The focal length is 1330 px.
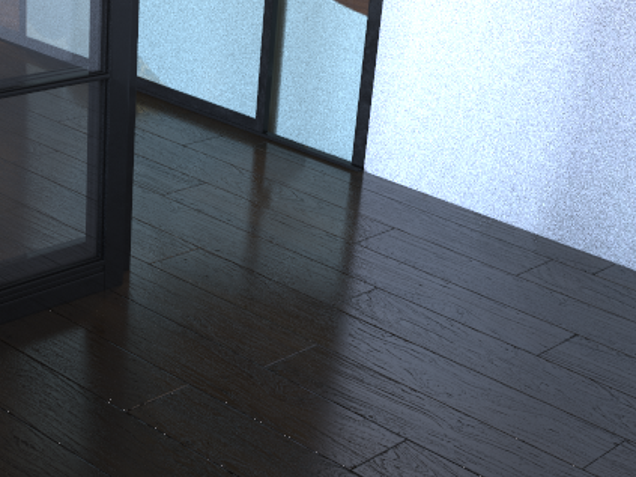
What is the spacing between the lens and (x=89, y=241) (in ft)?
8.53

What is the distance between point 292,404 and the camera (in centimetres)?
230

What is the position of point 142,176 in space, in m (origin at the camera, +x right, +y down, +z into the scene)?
(-0.43, -0.15, 3.29)

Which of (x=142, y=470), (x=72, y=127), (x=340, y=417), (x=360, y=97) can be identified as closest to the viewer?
(x=142, y=470)

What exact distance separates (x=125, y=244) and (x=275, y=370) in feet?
1.67

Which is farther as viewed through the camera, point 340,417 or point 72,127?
point 72,127

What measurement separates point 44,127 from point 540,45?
1.20 meters

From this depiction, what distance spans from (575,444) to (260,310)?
2.30 feet

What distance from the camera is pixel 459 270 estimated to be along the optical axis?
2.92 metres

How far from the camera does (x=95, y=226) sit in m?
2.60

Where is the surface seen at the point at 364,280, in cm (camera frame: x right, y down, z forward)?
(10, 9, 282)

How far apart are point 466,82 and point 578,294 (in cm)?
63

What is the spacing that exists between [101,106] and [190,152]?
0.98 m

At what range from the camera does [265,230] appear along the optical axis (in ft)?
9.94

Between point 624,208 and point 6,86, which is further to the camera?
point 624,208

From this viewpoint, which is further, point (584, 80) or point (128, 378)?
point (584, 80)

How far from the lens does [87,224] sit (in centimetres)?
258

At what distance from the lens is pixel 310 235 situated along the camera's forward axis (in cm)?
303

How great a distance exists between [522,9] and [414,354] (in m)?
0.96

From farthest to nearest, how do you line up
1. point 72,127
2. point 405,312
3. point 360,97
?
point 360,97 > point 405,312 > point 72,127

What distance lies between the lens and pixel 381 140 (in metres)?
3.42

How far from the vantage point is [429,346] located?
256 centimetres

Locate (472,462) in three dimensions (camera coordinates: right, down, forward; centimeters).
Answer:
(25, 37, 217)
